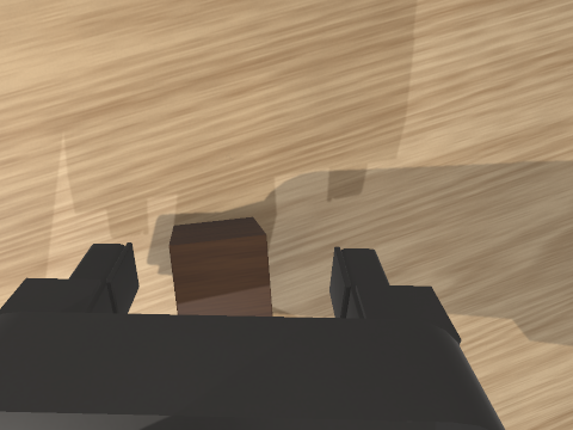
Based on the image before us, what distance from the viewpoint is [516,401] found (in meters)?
0.222

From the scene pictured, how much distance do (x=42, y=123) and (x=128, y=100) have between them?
33 mm

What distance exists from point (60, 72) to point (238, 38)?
0.225ft

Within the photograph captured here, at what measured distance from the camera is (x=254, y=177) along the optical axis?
0.169 meters

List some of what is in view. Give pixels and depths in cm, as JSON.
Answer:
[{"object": "cube", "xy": [221, 268], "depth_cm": 13.8}]

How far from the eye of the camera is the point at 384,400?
0.072 meters

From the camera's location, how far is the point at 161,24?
150 mm

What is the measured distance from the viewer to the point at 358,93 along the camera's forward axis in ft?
0.566

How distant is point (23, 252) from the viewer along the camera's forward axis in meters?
0.153

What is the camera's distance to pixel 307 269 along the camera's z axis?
18.2 cm

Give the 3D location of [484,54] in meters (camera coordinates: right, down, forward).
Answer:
(0.086, -0.070, 0.182)

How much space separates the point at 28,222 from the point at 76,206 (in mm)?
20

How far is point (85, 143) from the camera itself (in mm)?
151

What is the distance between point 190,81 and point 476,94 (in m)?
0.125

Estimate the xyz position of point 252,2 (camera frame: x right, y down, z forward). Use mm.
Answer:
(-13, -83, 156)
